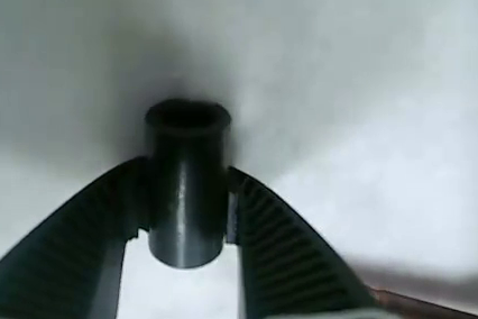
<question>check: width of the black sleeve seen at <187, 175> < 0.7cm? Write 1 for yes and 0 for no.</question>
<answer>0</answer>
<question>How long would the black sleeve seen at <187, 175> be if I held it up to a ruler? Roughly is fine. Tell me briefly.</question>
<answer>The longest measurement of the black sleeve seen at <187, 175> is around 4cm.</answer>
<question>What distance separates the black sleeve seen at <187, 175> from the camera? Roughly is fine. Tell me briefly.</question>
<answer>From the lens, the black sleeve seen at <187, 175> is about 11cm away.</answer>
